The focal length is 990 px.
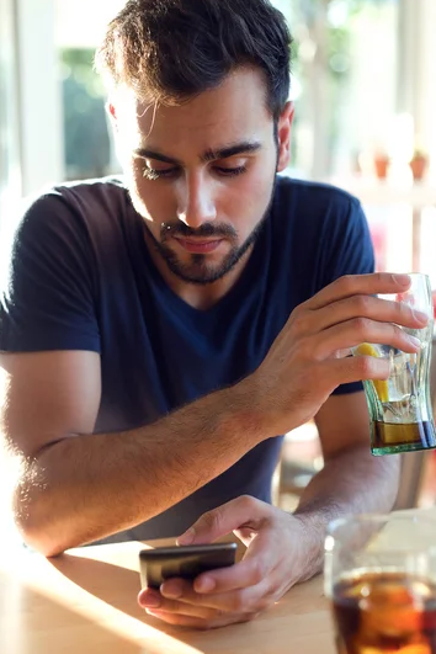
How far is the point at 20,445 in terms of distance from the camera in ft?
4.64

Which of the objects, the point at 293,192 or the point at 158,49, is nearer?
the point at 158,49

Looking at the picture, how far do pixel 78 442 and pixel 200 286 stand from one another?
41cm

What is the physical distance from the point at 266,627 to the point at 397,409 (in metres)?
0.33

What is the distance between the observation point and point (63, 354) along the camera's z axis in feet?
4.86

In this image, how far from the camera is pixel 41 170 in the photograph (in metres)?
3.21

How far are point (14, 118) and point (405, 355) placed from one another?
232 cm

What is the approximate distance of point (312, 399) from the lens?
4.04 feet

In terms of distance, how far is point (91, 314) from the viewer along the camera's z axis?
5.10 ft

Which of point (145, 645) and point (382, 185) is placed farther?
point (382, 185)

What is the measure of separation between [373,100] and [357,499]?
10.8 feet

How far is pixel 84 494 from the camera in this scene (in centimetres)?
131

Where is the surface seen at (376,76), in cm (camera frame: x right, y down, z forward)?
(70, -111, 440)

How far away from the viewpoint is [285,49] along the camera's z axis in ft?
5.27

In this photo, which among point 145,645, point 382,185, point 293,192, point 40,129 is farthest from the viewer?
point 382,185

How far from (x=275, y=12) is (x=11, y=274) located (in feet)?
1.95

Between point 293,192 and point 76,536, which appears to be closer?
point 76,536

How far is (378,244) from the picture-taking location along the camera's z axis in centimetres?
459

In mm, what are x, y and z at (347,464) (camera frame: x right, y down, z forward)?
(201, 213, 1532)

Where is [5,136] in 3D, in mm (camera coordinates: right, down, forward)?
(-702, -630, 3264)

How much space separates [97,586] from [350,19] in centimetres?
358

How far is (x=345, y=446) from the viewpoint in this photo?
1621 mm

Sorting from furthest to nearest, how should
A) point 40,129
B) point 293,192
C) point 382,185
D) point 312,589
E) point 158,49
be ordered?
point 382,185, point 40,129, point 293,192, point 158,49, point 312,589
